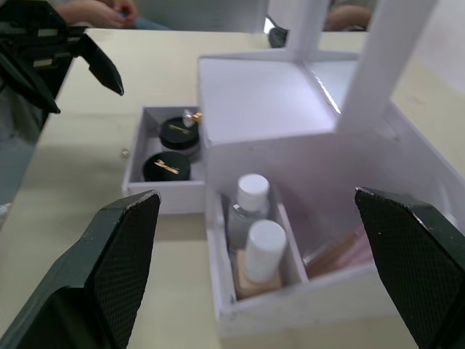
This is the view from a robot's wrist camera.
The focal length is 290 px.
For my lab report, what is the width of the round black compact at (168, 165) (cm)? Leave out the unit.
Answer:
5.4
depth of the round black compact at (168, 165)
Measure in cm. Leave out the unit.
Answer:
33.4
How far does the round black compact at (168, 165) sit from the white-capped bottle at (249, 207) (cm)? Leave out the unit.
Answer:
13.2
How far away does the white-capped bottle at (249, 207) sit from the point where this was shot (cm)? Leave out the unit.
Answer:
24.5
